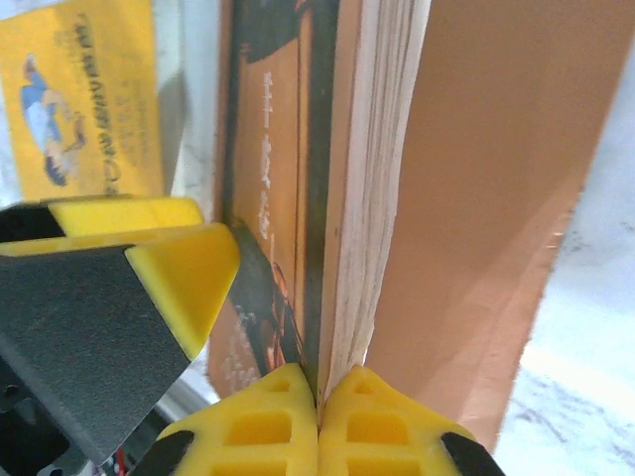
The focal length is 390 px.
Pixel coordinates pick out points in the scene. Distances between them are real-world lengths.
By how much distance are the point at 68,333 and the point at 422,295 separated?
0.369ft

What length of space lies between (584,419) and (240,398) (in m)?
0.112

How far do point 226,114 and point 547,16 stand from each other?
118mm

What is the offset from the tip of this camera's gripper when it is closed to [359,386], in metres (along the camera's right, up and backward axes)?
(0.008, 0.006, 0.012)

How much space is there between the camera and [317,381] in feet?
0.264

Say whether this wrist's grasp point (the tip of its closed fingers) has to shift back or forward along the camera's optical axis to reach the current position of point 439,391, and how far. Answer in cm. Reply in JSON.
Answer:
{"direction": "forward", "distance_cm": 5.7}

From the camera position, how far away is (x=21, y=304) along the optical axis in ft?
0.276

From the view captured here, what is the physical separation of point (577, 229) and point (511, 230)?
0.018 m

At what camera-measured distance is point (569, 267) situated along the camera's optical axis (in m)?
0.117

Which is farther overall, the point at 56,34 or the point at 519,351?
the point at 56,34

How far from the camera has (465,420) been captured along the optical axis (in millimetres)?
145

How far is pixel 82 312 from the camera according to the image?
9.1 cm

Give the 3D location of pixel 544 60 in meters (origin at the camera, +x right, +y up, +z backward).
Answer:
(0.065, 0.052, -0.111)

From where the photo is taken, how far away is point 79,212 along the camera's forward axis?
166 mm

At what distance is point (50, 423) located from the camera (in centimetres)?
10.3

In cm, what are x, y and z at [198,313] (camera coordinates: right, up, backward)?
(-3.3, -2.0, -10.8)

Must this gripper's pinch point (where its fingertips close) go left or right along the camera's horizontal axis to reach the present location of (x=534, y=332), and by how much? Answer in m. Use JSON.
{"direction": "right", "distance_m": 0.070}

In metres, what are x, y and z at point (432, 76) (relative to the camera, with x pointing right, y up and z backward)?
(0.039, 0.055, -0.130)

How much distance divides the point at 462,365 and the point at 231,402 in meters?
0.099

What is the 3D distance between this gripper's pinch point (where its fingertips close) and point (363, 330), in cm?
1.8

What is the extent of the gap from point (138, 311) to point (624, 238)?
0.433 ft

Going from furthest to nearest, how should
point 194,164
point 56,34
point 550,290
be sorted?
point 56,34 > point 194,164 > point 550,290

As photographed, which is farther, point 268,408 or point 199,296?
point 199,296

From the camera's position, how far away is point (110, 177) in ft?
0.807

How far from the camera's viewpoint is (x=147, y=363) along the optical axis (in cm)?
10.0

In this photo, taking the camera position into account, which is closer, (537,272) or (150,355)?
(150,355)

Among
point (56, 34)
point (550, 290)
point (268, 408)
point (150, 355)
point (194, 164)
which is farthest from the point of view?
point (56, 34)
